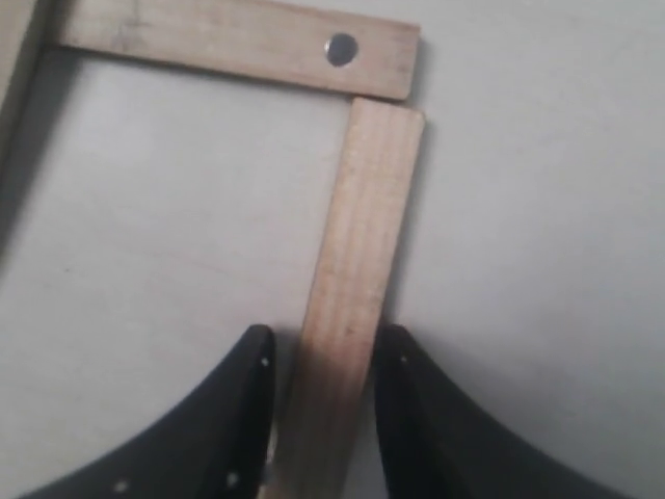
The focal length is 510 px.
> Taking depth into account, what's the distance between the holed stick at (240, 47) and the plain wooden stick at (358, 239)? [cm]
Straight line: 5.1 cm.
> Taking depth into account, what's the distance between the surface at (32, 87) and the surface at (534, 101)? [cm]
Straight line: 12.3 cm.
> Taking depth into account, what's the distance between the surface at (139, 388) and the surface at (440, 182)? [cm]
Straight line: 9.0 cm.
> Taking depth into account, what's the distance between the surface at (207, 283) and the surface at (325, 435)? [cm]
Straight line: 4.5 cm.
